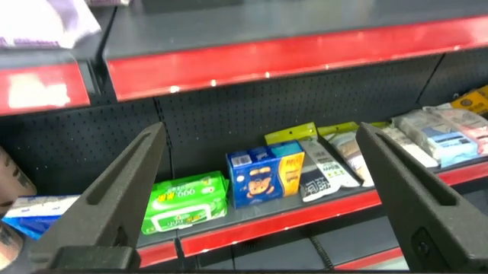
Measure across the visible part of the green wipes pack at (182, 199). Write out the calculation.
Actual span ~ 10.5 cm
Opposite edges: (179, 179), (188, 226)
Apparent span = sqrt((188 - 179)**2 + (226 - 179)**2) = 48 px
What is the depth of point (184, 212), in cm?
50.0
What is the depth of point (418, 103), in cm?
83.8
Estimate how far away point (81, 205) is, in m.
0.079
